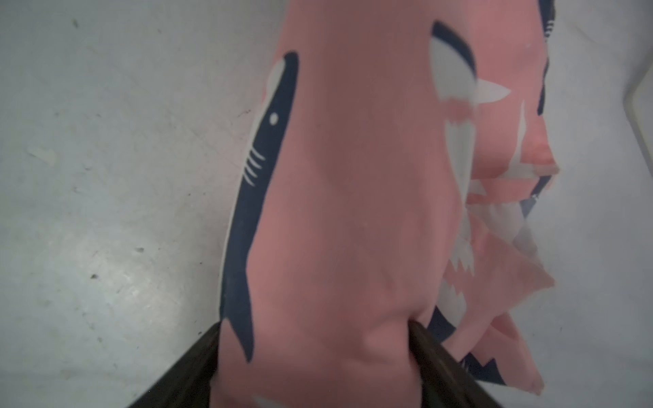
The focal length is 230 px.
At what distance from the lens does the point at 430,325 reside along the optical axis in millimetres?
110

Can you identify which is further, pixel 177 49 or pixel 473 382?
pixel 177 49

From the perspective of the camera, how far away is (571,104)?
0.18m

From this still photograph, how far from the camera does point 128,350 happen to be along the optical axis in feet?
0.32

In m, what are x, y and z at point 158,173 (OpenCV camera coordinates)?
(-0.070, -0.012, 0.098)

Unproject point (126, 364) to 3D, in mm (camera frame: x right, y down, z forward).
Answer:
(-84, 65, 99)

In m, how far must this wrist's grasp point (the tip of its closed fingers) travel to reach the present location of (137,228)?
0.09

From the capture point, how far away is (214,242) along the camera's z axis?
0.349 ft

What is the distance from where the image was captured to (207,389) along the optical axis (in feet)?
0.25

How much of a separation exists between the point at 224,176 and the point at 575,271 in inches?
11.12

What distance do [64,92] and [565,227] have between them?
0.32m

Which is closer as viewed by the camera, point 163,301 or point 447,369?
point 447,369

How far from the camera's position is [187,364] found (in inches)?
2.73

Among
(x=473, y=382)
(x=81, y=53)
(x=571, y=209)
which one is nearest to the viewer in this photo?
(x=473, y=382)

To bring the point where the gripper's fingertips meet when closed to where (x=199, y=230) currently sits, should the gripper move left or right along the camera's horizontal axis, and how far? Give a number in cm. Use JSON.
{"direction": "left", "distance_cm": 5.6}

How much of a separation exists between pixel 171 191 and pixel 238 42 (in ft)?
0.23

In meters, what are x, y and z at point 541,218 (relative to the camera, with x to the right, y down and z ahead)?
(0.170, 0.010, 0.176)

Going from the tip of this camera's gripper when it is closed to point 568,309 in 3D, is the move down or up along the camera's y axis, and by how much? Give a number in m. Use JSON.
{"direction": "down", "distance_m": 0.032}

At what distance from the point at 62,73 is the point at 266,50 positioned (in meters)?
0.08

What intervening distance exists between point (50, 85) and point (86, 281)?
0.234ft

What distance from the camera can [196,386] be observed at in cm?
6.8

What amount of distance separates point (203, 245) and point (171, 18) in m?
0.09

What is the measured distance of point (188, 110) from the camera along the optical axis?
0.10m

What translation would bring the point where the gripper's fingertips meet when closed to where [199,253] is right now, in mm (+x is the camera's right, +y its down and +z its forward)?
(-56, -29, 9)

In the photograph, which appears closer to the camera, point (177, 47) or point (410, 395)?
point (410, 395)

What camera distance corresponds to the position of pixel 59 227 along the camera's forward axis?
8.9 cm

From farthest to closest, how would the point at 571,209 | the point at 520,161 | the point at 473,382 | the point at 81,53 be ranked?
the point at 571,209
the point at 520,161
the point at 81,53
the point at 473,382
